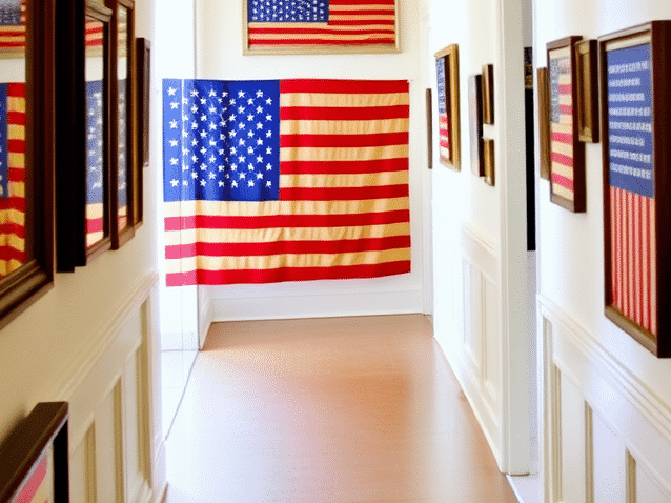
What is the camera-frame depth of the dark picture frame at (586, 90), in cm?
314.5
